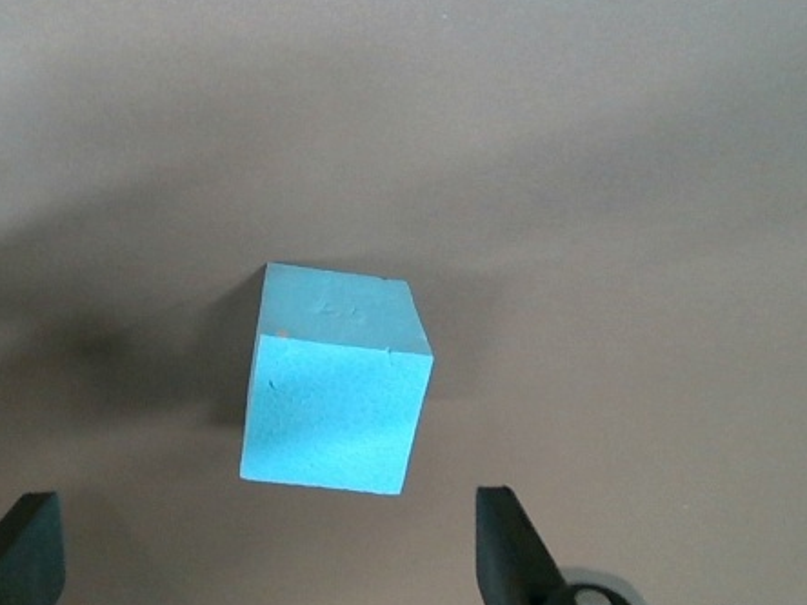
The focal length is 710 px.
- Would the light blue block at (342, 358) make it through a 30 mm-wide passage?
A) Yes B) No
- B
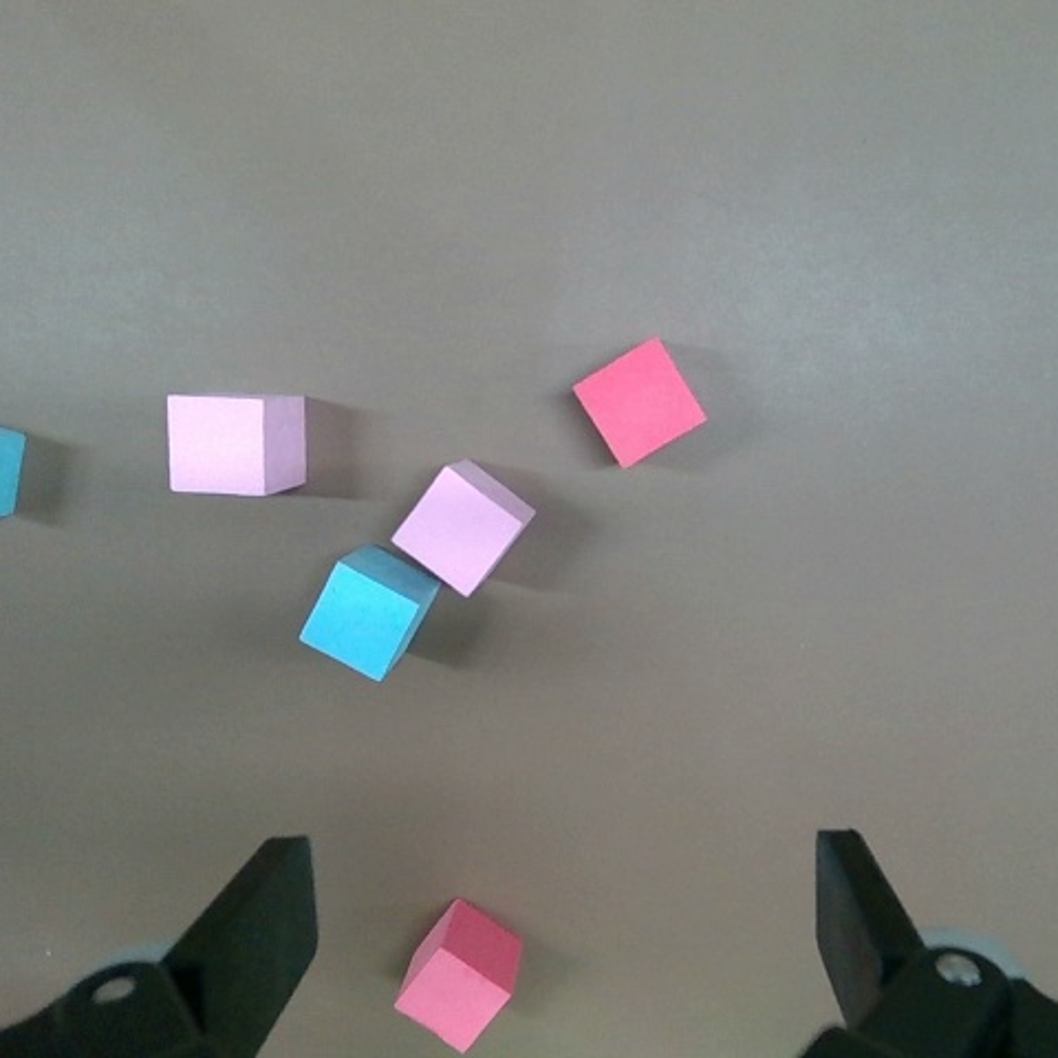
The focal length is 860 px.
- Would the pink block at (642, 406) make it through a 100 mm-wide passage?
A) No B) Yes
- B
